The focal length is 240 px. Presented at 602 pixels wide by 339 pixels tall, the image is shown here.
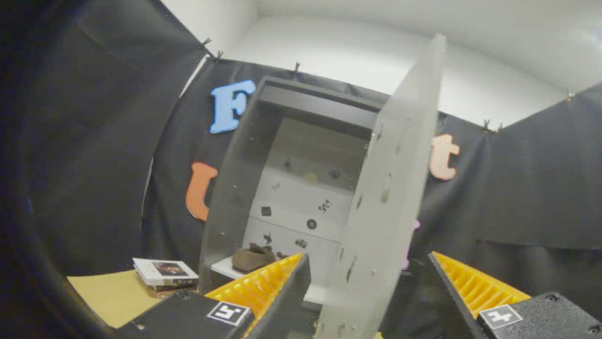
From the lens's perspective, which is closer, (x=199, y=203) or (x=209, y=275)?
(x=209, y=275)

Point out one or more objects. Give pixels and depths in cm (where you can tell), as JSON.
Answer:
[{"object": "brown shoe", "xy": [252, 258], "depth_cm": 63.1}, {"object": "shoe cabinet", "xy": [259, 169], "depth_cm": 84.8}, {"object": "tan tabletop", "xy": [107, 295]}]

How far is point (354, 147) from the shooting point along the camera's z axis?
0.881 m

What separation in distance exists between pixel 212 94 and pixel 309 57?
39.30 inches

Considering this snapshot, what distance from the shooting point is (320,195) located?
2.792 feet

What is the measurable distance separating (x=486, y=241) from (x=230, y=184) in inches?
45.26

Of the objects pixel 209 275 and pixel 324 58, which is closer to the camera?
pixel 209 275

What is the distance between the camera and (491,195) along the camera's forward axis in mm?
915

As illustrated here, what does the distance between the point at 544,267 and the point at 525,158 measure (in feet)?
1.935

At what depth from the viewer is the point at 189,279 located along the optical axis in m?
0.866

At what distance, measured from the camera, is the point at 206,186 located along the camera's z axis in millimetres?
1191

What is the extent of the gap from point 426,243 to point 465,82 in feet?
5.164

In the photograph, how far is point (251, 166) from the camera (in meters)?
0.767

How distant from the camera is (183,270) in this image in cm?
92.7

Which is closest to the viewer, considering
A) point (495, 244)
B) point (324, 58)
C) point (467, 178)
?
point (495, 244)

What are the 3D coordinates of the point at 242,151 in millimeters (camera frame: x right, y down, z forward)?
(-170, -58, 664)

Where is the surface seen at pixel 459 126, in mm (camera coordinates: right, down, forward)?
(885, -291, 1105)

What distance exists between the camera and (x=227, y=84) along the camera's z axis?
1.350 meters
